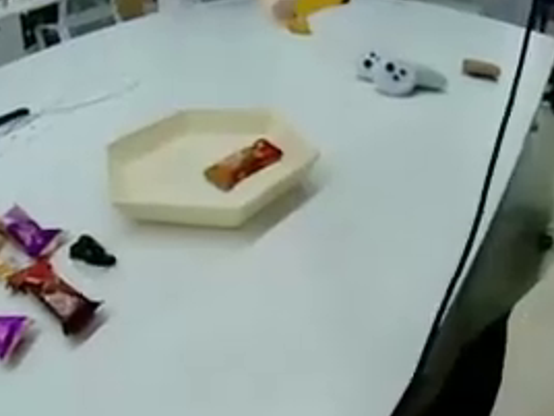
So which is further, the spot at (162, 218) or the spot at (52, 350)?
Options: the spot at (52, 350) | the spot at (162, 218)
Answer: the spot at (162, 218)
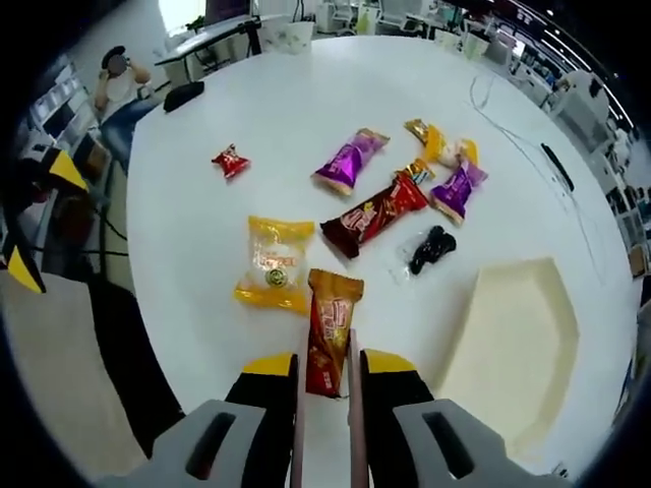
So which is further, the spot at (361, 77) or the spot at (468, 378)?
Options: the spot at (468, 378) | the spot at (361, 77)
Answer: the spot at (361, 77)
